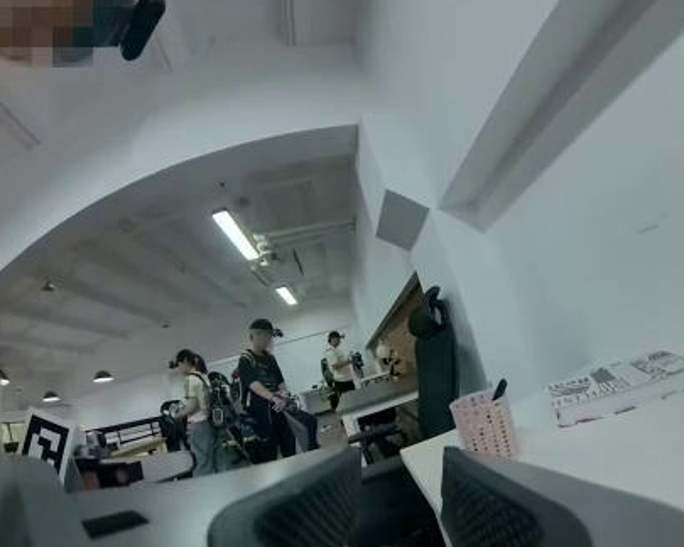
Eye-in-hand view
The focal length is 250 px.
### Which of the two, the surface at x=630, y=220 or the holder at x=483, y=426, is further from the camera? Tell me briefly.
The surface at x=630, y=220 is more distant.

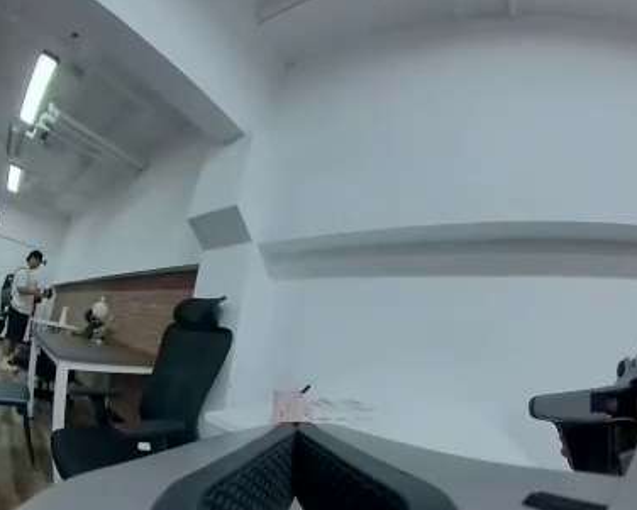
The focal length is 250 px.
### Which of the two, the pen holder at x=292, y=407 or the surface at x=256, y=390, is further from the camera? Tell me briefly.
The surface at x=256, y=390 is more distant.

